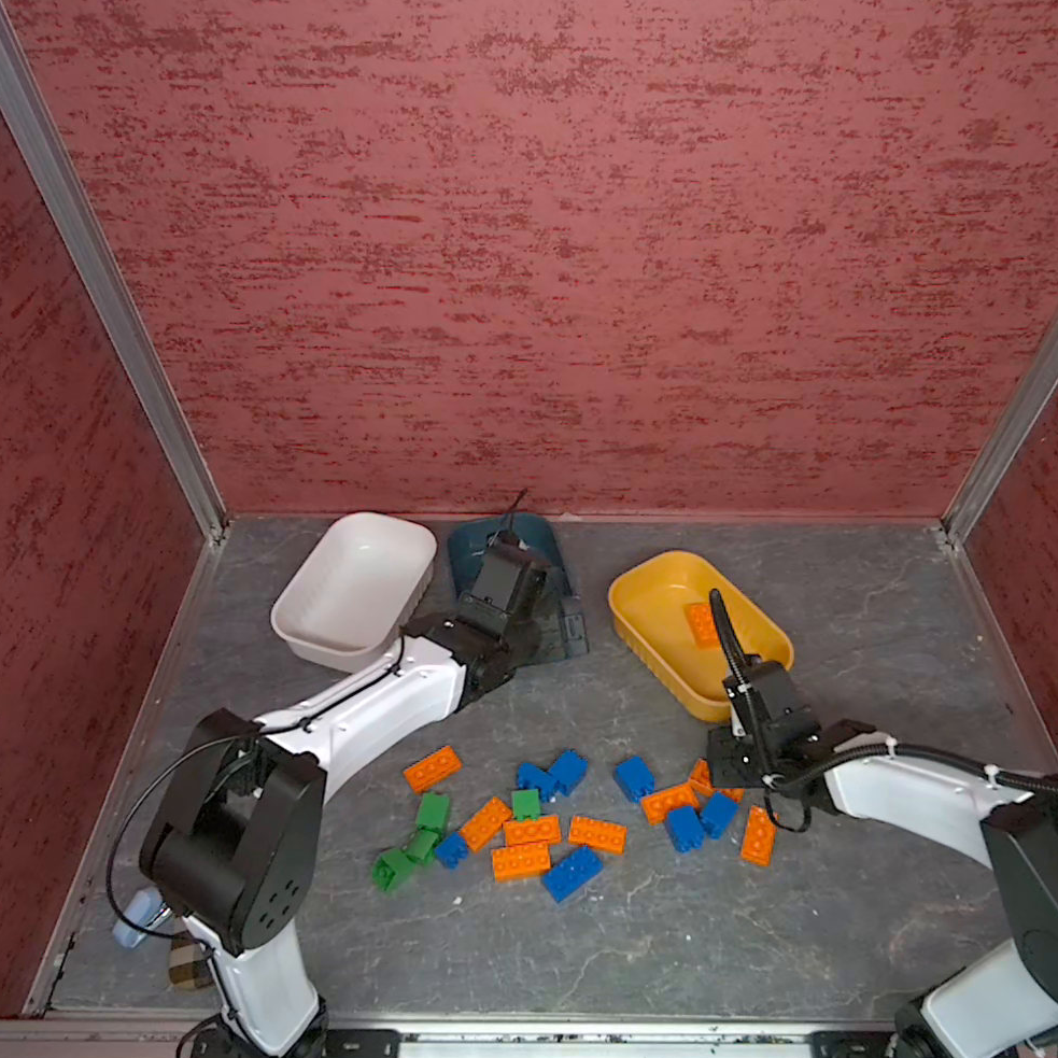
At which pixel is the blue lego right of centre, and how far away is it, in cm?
(634, 774), 97.4 cm
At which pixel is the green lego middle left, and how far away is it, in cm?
(417, 849), 89.1 cm
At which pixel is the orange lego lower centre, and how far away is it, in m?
(508, 865), 0.873 m
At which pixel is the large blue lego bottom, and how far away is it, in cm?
(565, 880), 86.6 cm
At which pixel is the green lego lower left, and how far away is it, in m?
(391, 866), 0.863 m
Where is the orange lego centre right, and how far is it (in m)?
(610, 838), 0.902 m
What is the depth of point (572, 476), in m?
1.215
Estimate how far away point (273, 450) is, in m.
1.177
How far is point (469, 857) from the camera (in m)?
0.897
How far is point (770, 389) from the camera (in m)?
1.073
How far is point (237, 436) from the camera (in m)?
1.159
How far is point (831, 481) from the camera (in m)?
1.202
